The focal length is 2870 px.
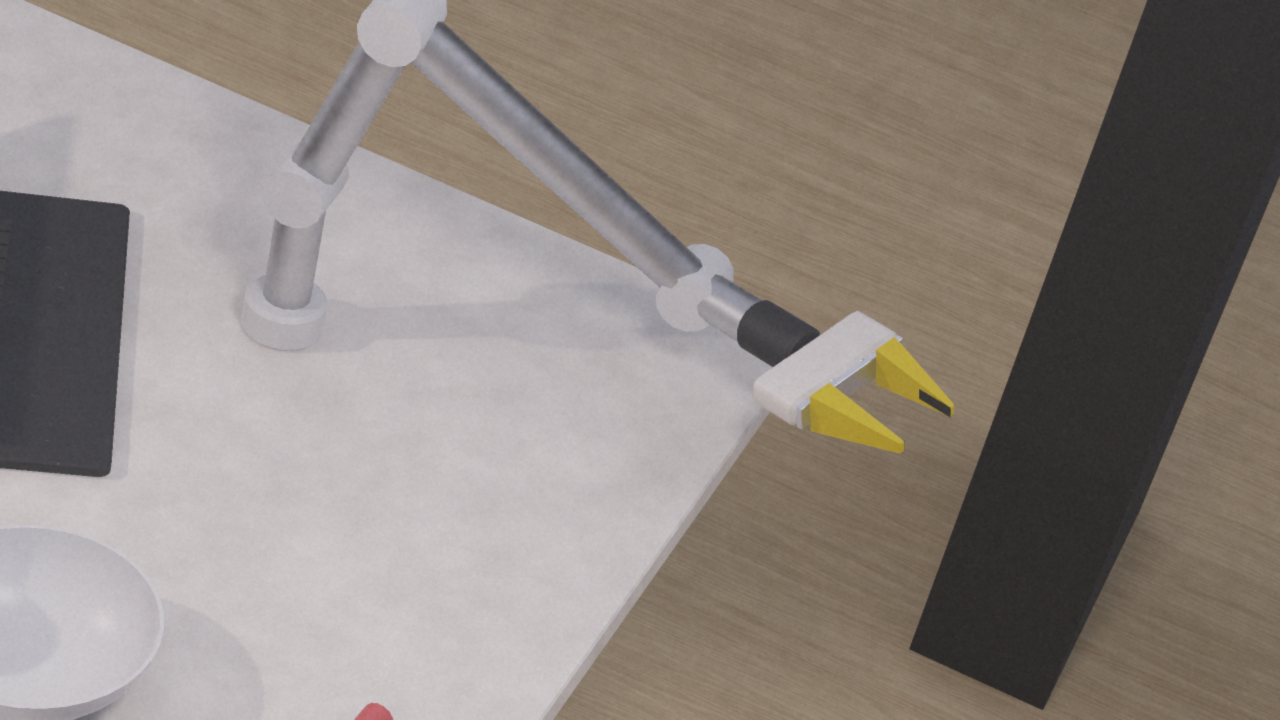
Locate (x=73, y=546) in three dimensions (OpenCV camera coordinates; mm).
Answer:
(-414, 136, 2101)

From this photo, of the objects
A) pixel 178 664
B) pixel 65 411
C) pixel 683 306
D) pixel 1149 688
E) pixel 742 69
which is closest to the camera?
pixel 178 664

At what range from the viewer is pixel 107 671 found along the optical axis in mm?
2060

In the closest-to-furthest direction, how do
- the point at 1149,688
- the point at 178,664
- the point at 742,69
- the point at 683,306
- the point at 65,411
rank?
the point at 178,664 → the point at 65,411 → the point at 683,306 → the point at 1149,688 → the point at 742,69

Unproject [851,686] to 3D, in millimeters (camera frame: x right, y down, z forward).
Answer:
(236, 365, 3210)

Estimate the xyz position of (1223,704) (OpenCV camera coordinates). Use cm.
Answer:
(67.4, 39.8, 331.6)

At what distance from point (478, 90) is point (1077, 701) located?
4.385 feet

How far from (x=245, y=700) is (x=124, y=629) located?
102 mm

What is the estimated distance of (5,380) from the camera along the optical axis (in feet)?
7.482

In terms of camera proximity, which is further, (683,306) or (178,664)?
(683,306)

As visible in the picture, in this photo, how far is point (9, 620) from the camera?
6.844 ft

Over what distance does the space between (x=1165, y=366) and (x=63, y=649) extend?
1.307 meters

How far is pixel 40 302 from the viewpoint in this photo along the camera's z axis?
236.6cm

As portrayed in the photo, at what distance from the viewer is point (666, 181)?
12.866 feet

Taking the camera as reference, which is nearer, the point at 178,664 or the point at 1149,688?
the point at 178,664

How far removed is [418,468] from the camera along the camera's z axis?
2.320m

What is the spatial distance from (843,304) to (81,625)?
183.8 centimetres

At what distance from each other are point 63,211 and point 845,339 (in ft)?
2.239

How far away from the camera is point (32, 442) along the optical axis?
87.81 inches

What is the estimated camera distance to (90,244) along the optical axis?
96.05 inches

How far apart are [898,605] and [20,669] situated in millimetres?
1483

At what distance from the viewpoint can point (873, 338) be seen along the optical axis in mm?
2350

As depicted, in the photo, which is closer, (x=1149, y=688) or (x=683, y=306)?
(x=683, y=306)
